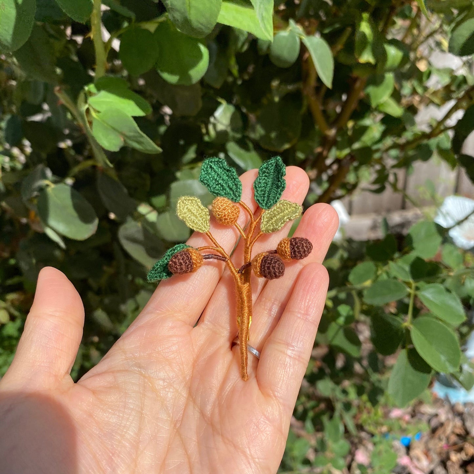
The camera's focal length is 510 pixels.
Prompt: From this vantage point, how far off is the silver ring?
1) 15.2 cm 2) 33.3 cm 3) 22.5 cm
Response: 3) 22.5 cm

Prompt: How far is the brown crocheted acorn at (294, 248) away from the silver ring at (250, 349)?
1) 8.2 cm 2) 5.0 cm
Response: 2) 5.0 cm

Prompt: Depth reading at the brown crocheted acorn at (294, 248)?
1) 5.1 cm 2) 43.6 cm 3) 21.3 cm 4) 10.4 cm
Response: 3) 21.3 cm

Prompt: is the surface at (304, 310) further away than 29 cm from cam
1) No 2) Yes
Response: 1) No

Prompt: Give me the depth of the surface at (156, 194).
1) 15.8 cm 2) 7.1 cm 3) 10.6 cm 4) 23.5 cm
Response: 4) 23.5 cm

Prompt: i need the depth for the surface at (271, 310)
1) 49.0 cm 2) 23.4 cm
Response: 2) 23.4 cm

